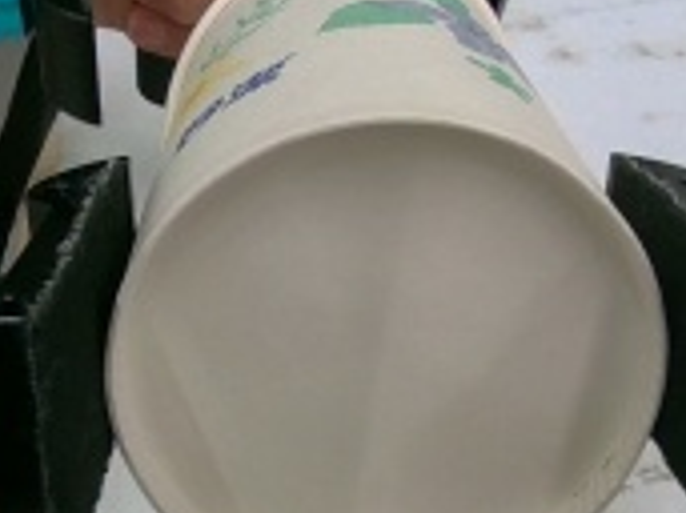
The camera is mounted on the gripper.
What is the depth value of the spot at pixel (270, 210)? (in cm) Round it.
Roughly 8 cm.
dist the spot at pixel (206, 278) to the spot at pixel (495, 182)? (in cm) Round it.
That's roughly 3 cm.
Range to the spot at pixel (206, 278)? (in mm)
I'd say 79 mm.
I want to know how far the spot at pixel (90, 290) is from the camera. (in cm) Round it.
8 cm or so.
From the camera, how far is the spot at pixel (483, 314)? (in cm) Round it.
The depth is 8 cm.
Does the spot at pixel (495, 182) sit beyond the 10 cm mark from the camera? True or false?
False
